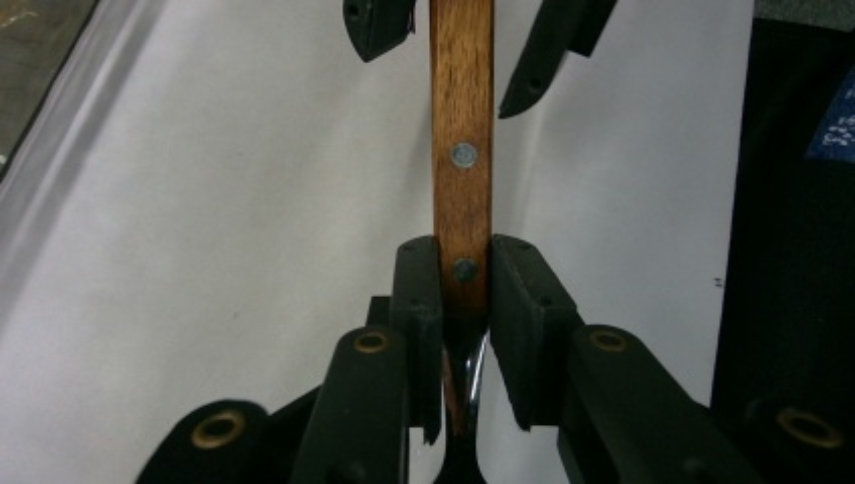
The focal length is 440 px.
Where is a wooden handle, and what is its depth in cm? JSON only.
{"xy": [466, 119], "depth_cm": 9.1}
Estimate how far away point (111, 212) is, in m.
0.15
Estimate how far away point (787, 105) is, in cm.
17.8
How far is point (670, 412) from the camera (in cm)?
5.2
